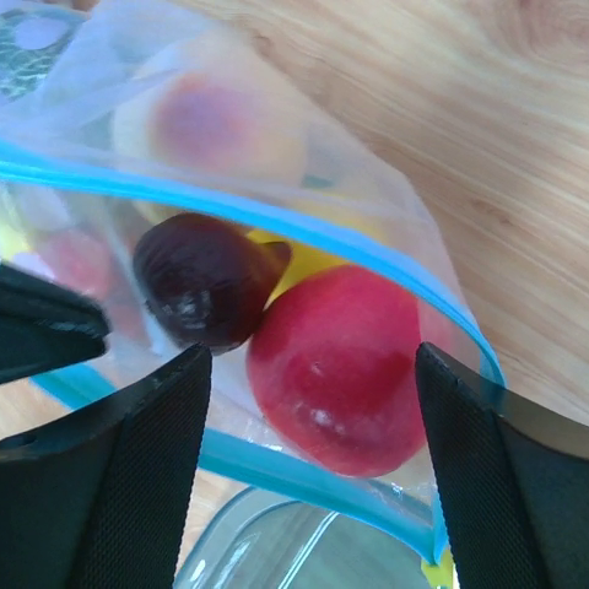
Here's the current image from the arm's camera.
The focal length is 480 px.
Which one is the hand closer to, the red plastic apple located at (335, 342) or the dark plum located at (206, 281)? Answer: the red plastic apple
